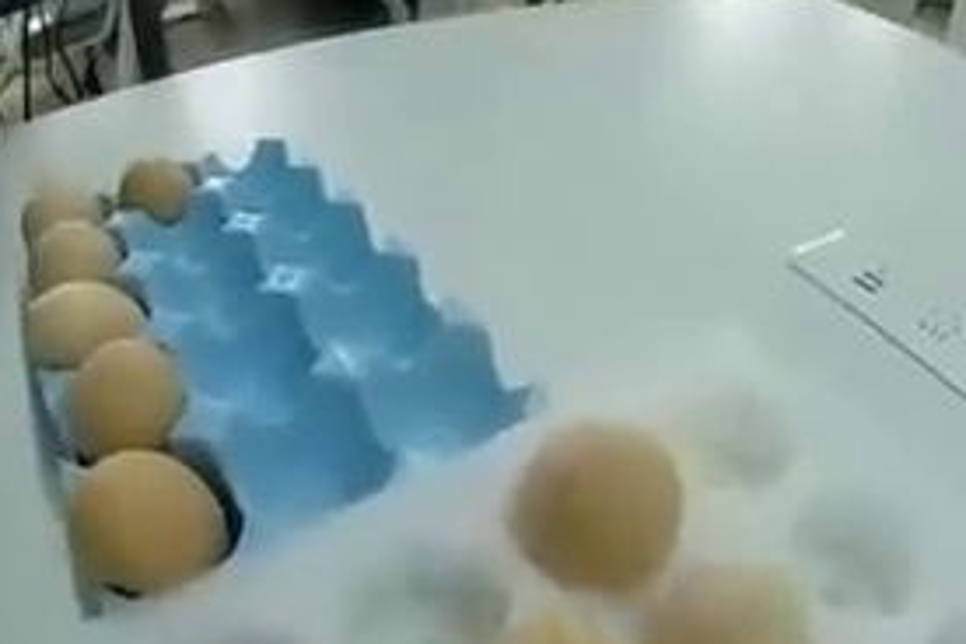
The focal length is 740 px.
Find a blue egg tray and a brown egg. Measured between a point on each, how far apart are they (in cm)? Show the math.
Blue egg tray: pixel (330, 379), depth: about 21.6 cm
Brown egg: pixel (596, 509), depth: about 17.1 cm
Offset in the image plane: about 8.3 cm
Depth offset = 21.6 - 17.1 = 4.5 cm
Total distance = sqrt(offset in the image plane^2 + depth offset^2) = sqrt(8.3^2 + 4.5^2) = 9.4 cm
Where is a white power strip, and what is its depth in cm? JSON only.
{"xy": [939, 327], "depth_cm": 31.4}
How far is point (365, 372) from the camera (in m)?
0.224
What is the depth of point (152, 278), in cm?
24.4
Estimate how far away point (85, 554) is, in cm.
15.6
